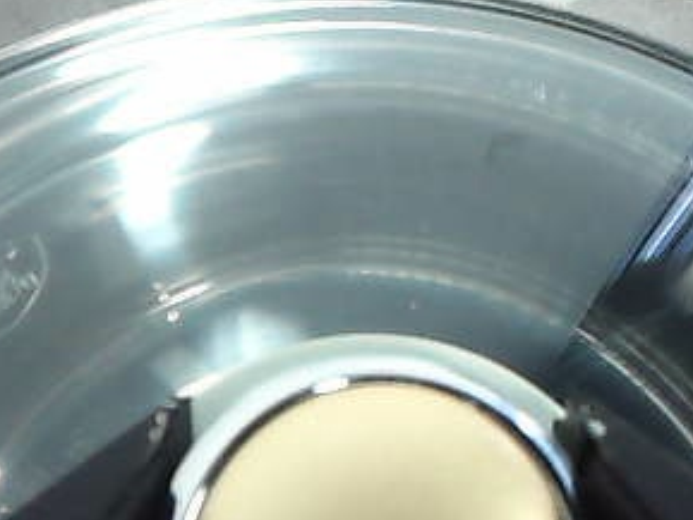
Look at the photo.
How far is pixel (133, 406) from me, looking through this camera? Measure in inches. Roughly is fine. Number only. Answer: 9
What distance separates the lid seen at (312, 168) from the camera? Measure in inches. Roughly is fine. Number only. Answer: 8
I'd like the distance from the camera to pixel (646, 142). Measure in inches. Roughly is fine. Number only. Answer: 8
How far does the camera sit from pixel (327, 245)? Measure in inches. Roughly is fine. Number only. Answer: 9
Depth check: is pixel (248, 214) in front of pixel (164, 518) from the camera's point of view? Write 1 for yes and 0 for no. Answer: 0
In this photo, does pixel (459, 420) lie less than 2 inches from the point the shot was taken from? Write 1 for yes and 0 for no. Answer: 0
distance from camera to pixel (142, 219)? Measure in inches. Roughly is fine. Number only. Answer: 8
